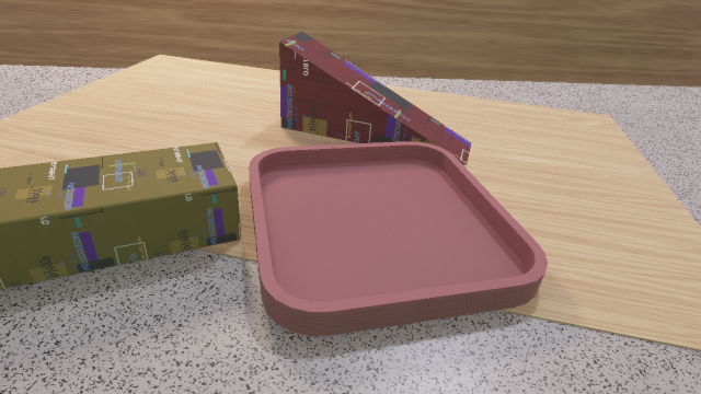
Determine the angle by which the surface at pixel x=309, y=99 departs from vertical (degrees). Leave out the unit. 0
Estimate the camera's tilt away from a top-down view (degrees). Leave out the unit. 58
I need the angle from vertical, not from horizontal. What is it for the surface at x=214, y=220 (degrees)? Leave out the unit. 0
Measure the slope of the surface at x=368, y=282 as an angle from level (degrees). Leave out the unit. 0
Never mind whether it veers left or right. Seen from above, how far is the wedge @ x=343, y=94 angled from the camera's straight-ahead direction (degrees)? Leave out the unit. 74
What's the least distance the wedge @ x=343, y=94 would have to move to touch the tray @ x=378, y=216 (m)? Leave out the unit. 0.008
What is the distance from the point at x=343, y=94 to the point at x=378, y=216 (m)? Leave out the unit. 0.135
